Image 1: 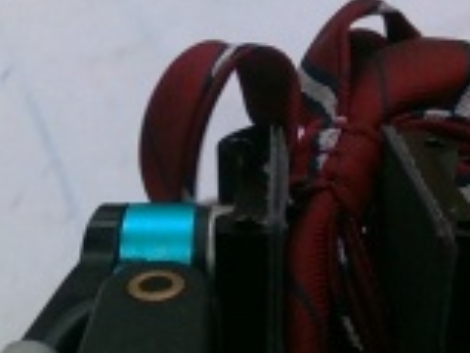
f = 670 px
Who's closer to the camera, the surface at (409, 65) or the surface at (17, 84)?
Of the two, the surface at (409, 65) and the surface at (17, 84), the one nearest the camera is the surface at (409, 65).

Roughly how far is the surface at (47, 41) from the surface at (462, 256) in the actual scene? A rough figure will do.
The distance separating the surface at (47, 41) and the surface at (462, 256) is roughly 24 centimetres.

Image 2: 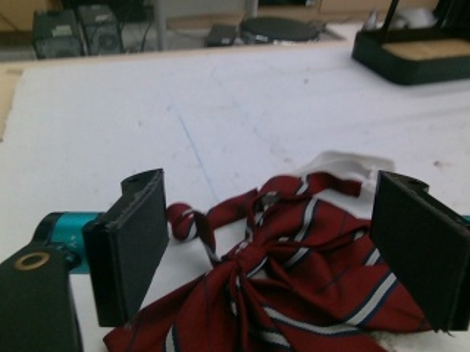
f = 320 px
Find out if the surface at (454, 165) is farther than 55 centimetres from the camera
no

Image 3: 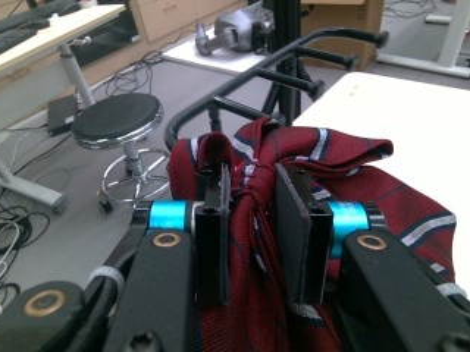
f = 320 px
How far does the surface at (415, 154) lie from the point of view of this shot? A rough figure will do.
The camera's distance to the surface at (415, 154) comes out to 42 centimetres.

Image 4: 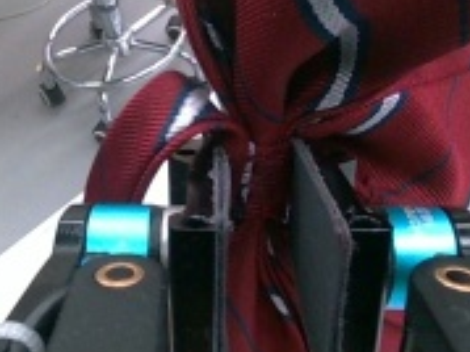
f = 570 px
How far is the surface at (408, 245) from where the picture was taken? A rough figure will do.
The depth of the surface at (408, 245) is 8 centimetres.

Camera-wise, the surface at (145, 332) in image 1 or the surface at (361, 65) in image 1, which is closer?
Of the surface at (145, 332) in image 1 and the surface at (361, 65) in image 1, the one in front from the camera's view is the surface at (145, 332) in image 1.

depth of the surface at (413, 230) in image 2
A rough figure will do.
The z-distance from the camera to the surface at (413, 230) in image 2 is 8 centimetres.

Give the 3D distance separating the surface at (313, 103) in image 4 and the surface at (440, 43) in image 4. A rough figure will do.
The surface at (440, 43) in image 4 lies at a distance from the surface at (313, 103) in image 4 of about 2 centimetres.

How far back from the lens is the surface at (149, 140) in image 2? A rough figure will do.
The scene depth at the surface at (149, 140) in image 2 is 24 centimetres.

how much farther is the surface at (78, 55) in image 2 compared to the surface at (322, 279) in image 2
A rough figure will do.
The depth gap between the surface at (322, 279) in image 2 and the farther surface at (78, 55) in image 2 is 111 centimetres.

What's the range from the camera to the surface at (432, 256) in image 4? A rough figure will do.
The surface at (432, 256) in image 4 sits 8 centimetres from the camera.

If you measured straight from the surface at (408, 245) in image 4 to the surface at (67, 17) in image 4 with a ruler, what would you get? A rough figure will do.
Taking depth into account, the surface at (408, 245) in image 4 and the surface at (67, 17) in image 4 are 130 centimetres apart.

